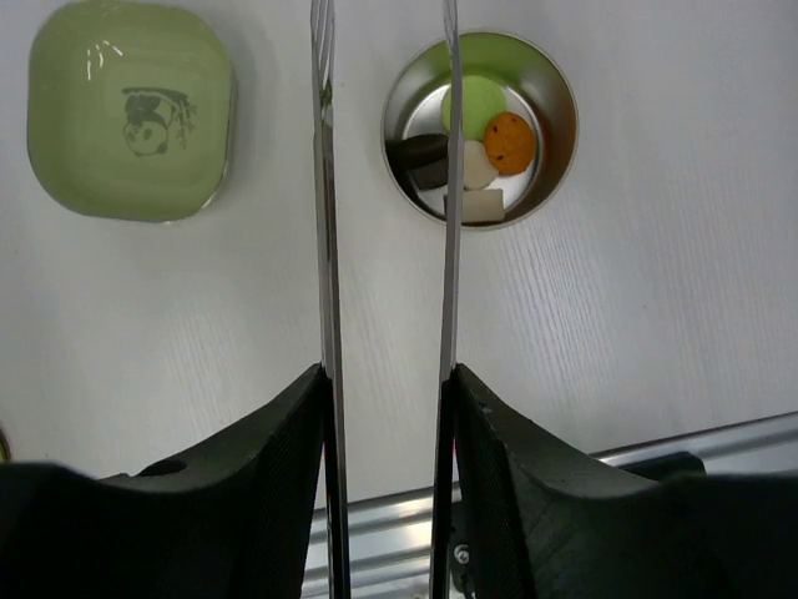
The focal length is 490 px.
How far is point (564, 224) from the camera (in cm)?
34.6
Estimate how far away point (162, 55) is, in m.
0.35
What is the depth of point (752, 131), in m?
0.33
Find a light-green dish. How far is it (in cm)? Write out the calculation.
Location: (131, 90)
Opposite edges: (29, 101), (229, 120)
Apparent size = √((229 − 29)² + (120 − 101)²) = 201 px
Real size ≈ 13.4 cm
Distance = focal length × real size ÷ apparent size = 490 × 13.4 ÷ 201 = 32.7 cm
